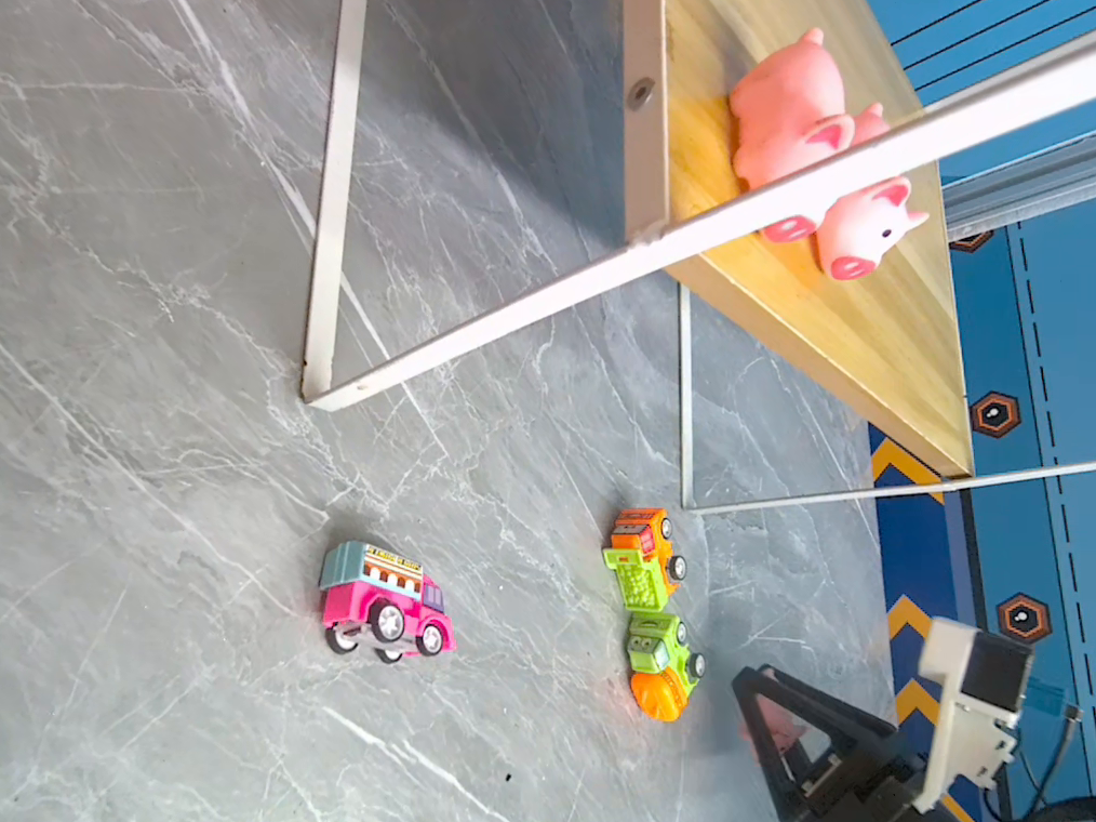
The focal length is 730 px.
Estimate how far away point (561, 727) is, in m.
0.362
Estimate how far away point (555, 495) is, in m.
0.382
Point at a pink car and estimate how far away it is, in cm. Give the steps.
Pixel: (385, 605)
Endpoints: (323, 609), (440, 591)
Size in the image = √((440 − 323)² + (609 − 591)²) = 118 px
True size ≈ 4.4 cm
Distance from the camera = focal length × true size ÷ size in the image = 730 × 4.4 ÷ 118 = 27.2 cm
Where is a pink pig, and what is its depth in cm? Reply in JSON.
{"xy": [788, 105], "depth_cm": 18.9}
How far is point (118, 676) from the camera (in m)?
0.221
